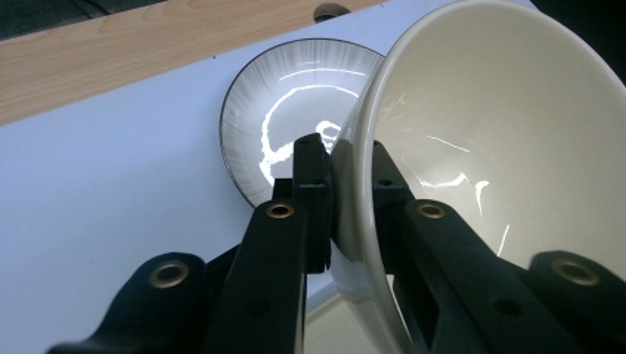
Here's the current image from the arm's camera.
(1) Find out if the spot at pixel 530,140 is farther than 8cm from the camera
(yes/no)
Solution: Yes.
(2) Between the spot at pixel 140,108 and the spot at pixel 530,140, how far is it? No need to be exact.
Solution: 27cm.
(3) What depth does the camera see the spot at pixel 62,92 at? No need to be exact.
Solution: 27cm.
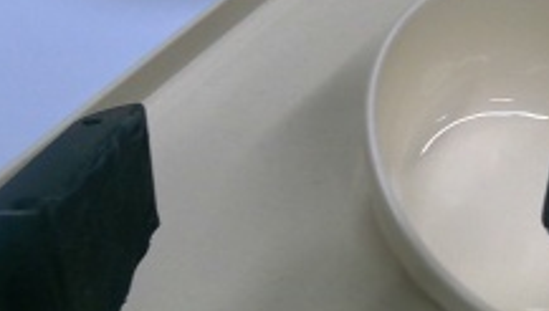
(4) Find out if the spot at pixel 142,304 is farther than 10cm from the camera
(yes/no)
Solution: Yes.
(5) Between the spot at pixel 411,56 and the spot at pixel 433,87, how far is it? No need to be exact.
Solution: 3cm.
(6) What depth does the camera see the spot at pixel 433,87 at? No need to be exact.
Solution: 21cm.
